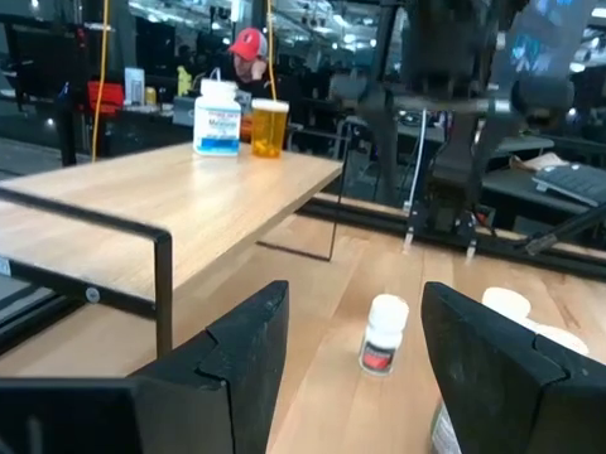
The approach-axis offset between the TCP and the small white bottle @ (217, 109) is 0.396 m.
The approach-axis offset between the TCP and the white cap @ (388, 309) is 0.222 m.
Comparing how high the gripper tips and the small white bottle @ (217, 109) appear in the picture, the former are lower.
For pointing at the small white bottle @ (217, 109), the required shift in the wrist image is up.
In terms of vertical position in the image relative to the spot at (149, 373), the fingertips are further up.
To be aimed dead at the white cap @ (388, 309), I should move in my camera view down.
